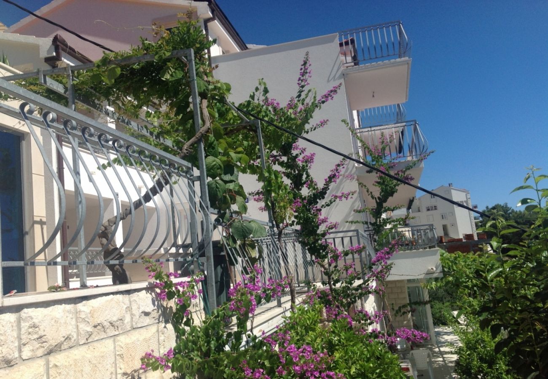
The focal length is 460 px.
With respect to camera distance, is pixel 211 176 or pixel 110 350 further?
pixel 211 176

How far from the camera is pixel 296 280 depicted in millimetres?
6000

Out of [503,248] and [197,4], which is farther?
[197,4]

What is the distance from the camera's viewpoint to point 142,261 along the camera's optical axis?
239 cm

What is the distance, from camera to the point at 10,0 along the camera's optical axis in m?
5.86

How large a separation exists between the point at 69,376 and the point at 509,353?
290 cm

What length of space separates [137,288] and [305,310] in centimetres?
193

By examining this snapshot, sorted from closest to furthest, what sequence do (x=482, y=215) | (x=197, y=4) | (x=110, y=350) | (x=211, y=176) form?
(x=110, y=350)
(x=211, y=176)
(x=482, y=215)
(x=197, y=4)

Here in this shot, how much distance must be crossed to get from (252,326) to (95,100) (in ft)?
7.89

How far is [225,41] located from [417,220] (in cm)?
5020

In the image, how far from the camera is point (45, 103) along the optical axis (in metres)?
1.83

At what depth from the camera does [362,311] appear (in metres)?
6.88

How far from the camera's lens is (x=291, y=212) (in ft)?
17.4

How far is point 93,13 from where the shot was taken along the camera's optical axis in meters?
13.5

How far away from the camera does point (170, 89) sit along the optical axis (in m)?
3.77

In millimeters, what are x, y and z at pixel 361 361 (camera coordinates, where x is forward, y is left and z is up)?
(3457, -653, -1283)

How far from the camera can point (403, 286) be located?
16266mm

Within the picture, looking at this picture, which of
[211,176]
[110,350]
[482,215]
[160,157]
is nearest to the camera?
[110,350]

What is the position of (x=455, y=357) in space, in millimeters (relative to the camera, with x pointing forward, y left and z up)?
(14258, -5551, -5164)

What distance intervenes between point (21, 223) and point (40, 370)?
425cm

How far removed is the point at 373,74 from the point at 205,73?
9.14 meters

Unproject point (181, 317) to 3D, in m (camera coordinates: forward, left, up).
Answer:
(2.56, 0.51, -0.70)

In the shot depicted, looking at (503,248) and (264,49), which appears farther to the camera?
(264,49)
